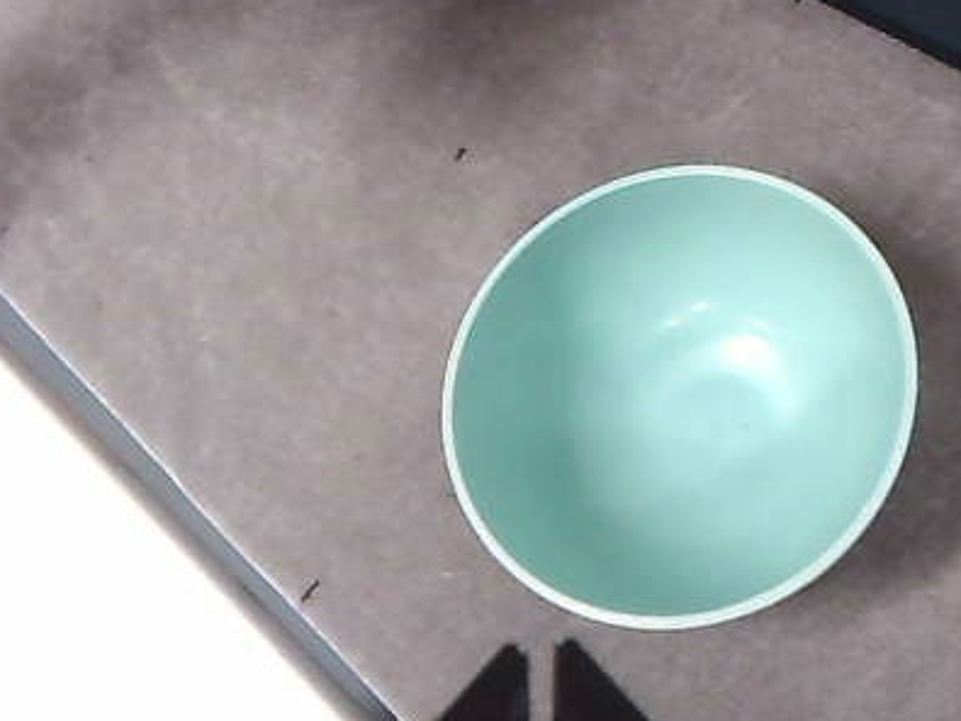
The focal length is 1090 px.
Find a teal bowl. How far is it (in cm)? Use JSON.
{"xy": [679, 407], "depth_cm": 32.3}
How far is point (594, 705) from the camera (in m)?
0.104
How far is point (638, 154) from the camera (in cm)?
35.7
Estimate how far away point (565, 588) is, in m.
0.278
